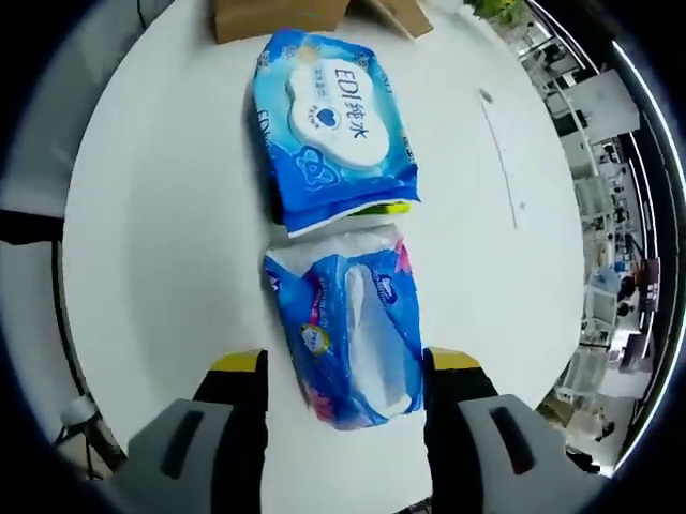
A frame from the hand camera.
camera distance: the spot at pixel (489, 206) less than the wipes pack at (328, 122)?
no
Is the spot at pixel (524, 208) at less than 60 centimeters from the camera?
yes
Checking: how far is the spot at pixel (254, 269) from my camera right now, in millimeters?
179 millimeters
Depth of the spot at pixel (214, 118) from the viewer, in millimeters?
170 millimeters
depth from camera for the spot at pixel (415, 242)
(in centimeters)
22.5 centimeters
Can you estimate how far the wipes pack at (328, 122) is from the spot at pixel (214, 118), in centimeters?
12.1 centimeters
